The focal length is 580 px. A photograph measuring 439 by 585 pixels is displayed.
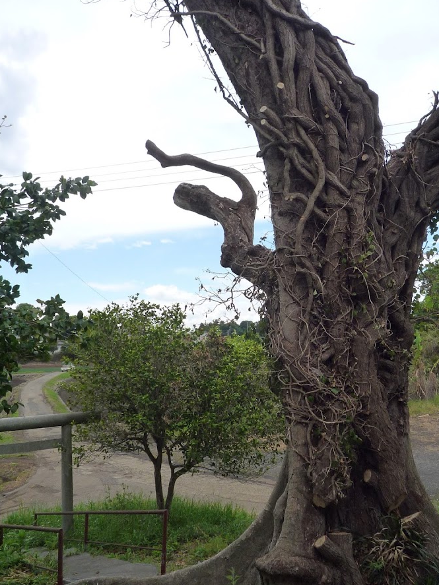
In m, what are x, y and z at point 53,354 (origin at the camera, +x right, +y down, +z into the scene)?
(-1.46, 0.55, 5.12)

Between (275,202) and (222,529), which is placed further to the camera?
(222,529)

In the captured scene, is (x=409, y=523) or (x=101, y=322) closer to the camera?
(x=409, y=523)

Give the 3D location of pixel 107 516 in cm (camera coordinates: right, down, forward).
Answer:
(-150, 298, 767)

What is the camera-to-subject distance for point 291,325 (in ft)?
14.4

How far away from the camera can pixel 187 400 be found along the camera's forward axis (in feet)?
22.6

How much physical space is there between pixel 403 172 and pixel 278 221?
1111 mm

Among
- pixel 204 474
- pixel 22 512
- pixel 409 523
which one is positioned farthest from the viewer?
pixel 204 474

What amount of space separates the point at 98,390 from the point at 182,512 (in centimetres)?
210

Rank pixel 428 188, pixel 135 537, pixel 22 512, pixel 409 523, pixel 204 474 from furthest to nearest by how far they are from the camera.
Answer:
pixel 204 474
pixel 22 512
pixel 135 537
pixel 428 188
pixel 409 523

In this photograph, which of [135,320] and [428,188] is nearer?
[428,188]

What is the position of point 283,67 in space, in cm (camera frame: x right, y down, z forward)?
(53, -187, 488)

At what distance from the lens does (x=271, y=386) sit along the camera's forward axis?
448 centimetres

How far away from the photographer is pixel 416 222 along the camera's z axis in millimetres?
4826

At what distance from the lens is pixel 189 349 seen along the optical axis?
7.12m

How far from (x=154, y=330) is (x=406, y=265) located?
343 cm

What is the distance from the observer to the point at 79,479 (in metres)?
11.8

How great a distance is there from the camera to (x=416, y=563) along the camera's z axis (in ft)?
12.9

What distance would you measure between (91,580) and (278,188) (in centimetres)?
350

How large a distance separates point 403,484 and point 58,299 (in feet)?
9.67

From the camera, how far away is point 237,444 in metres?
6.95

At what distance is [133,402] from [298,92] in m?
4.02

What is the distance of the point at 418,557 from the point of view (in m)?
3.97
